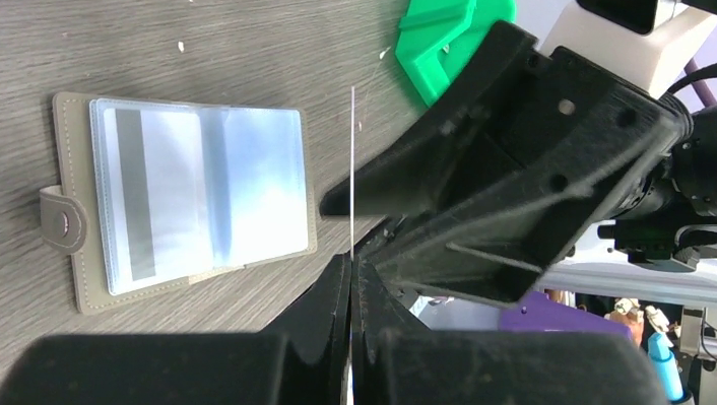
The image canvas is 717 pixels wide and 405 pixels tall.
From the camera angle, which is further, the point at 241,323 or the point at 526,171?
the point at 241,323

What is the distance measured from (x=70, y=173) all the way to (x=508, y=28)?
206 mm

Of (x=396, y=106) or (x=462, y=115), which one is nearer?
(x=462, y=115)

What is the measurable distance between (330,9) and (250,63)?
4.33 inches

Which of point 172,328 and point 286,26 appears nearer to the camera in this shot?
point 172,328

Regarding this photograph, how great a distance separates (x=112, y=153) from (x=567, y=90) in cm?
20.7

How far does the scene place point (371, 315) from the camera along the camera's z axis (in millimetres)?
92

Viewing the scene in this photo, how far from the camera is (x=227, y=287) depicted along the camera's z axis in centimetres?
28.1

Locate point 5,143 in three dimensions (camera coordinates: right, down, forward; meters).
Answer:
(-0.148, -0.025, 0.182)

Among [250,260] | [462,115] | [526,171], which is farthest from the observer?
[250,260]

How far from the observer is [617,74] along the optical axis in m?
0.178

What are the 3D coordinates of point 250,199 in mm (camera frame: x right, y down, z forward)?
(-67, -2, 273)

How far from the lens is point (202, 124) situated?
0.249 metres

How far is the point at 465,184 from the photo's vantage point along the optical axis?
0.215 meters

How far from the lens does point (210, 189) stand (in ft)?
0.834

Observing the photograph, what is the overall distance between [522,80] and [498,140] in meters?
0.028

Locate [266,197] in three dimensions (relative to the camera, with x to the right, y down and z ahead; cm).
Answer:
(-5.9, -0.3, 28.2)

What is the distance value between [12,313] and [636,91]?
0.273 metres

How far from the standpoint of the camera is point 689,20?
0.168m

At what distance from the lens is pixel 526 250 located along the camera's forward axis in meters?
0.188

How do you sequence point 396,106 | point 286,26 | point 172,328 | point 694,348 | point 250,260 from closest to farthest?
point 172,328 → point 250,260 → point 286,26 → point 396,106 → point 694,348

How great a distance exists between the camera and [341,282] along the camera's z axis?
0.116 meters

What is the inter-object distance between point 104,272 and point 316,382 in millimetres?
204
